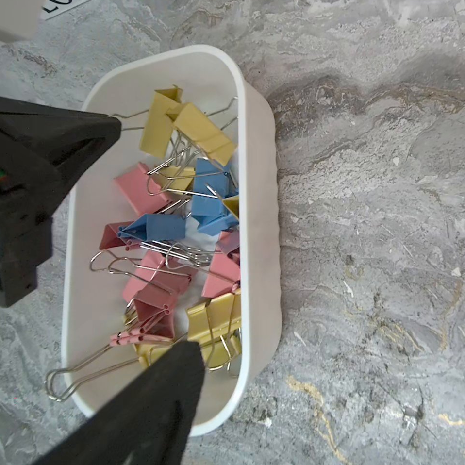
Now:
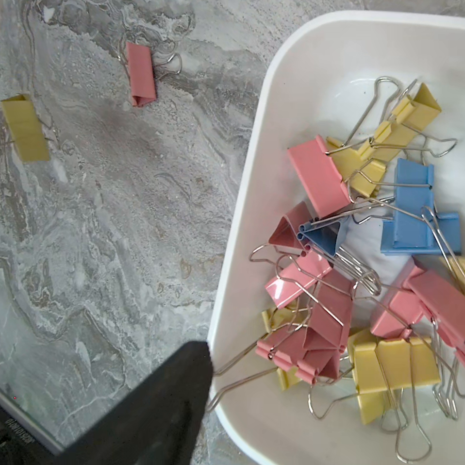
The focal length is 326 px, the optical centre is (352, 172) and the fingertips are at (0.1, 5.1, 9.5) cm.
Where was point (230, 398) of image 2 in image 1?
[88, 387]
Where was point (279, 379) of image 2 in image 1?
[142, 366]
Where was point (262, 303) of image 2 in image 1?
[122, 310]
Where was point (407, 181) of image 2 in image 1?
[202, 172]
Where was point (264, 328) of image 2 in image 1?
[127, 330]
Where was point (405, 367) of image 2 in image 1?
[227, 311]
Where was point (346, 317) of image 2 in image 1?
[180, 289]
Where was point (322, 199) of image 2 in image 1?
[142, 206]
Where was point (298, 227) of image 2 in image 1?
[118, 229]
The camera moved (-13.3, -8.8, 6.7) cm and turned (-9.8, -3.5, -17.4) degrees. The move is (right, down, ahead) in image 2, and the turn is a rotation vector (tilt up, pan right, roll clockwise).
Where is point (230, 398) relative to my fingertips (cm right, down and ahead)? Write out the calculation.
Same point in image 1: (88, 387)
Lens distortion: small
With the camera's turn undone = (88, 387) rotated by (9.8, 3.5, 17.4) degrees = (98, 235)
Disparity in y = 235 - 398 = -163 px
Pixels from centre = 235 - 172 = 63 px
Depth = (focal length * move down - pixels from centre * move ahead) / disparity = (326 * (-8.8) - 63 * 6.7) / (-163) = (-2868.8 - 422.1) / (-163) = -3290.9 / (-163) = 20.2 cm
Right of the camera: about -7.5 cm
Down from the camera: about 13.1 cm
From the fingertips = (right, down, depth) - fingertips = (-7.5, 13.1, 20.2) - (0.1, 5.1, 9.5) = (-7.6, 8.0, 10.7) cm
Would closing now pinch that exact spot? no
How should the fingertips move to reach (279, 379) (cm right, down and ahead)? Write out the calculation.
Same point in image 1: (142, 366)
Lens distortion: small
With the camera's turn undone = (142, 366) rotated by (9.8, 3.5, 17.4) degrees = (146, 232)
Disparity in y = 232 - 379 = -147 px
Pixels from centre = 232 - 172 = 60 px
Depth = (focal length * move down - pixels from centre * move ahead) / disparity = (326 * (-8.8) - 60 * 6.7) / (-147) = (-2868.8 - 402) / (-147) = -3270.8 / (-147) = 22.3 cm
Right of the camera: about -5.0 cm
Down from the camera: about 13.3 cm
From the fingertips = (right, down, depth) - fingertips = (-5.0, 13.3, 22.3) - (0.1, 5.1, 9.5) = (-5.1, 8.2, 12.8) cm
Would closing now pinch that exact spot? no
